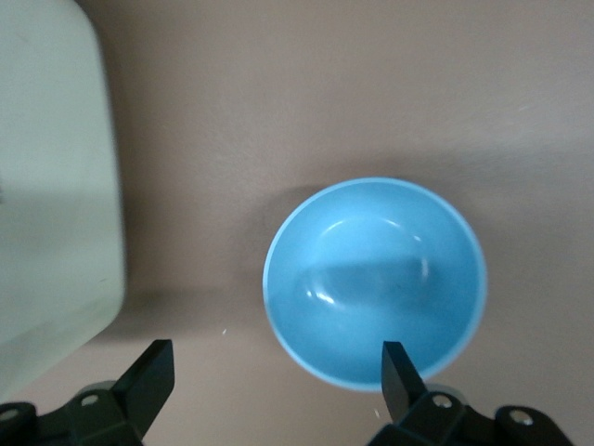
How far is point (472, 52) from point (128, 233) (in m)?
0.282

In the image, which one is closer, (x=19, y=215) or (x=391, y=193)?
(x=19, y=215)

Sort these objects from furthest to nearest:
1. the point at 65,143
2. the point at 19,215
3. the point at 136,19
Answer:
the point at 136,19
the point at 65,143
the point at 19,215

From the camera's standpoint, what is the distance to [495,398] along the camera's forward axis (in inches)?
11.07

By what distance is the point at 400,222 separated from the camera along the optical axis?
0.253 meters

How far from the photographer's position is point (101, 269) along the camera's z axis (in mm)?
230

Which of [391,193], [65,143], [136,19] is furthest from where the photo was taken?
[136,19]

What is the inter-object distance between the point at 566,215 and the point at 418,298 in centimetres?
12.3

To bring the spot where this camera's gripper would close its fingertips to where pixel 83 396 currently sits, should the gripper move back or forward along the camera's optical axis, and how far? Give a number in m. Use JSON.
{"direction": "back", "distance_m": 0.059}

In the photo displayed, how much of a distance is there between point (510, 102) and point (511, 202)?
70mm

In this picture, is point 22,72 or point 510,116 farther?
point 510,116

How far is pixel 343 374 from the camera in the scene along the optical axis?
0.233 meters

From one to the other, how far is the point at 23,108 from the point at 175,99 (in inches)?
4.15

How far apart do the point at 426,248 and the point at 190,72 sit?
209 mm

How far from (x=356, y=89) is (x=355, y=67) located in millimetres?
15

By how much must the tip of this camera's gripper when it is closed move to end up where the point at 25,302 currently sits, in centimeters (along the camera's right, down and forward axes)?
(-12.1, -2.6, 0.7)

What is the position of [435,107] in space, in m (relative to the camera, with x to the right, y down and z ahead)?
(0.096, -0.084, 0.252)

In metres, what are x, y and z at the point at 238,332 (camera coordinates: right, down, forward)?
(-0.049, 0.083, 0.284)

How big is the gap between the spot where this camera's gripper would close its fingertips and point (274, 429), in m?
0.168

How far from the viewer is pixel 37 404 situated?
0.994 ft

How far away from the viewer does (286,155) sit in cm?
26.2

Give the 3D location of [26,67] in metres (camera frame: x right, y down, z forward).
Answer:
(-0.132, -0.077, 0.173)

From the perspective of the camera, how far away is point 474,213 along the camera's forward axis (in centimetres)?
26.2

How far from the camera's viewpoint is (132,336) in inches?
11.37

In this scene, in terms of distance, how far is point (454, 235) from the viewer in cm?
22.9

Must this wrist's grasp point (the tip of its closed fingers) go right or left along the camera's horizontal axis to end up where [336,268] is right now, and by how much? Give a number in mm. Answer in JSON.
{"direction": "right", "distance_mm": 37}
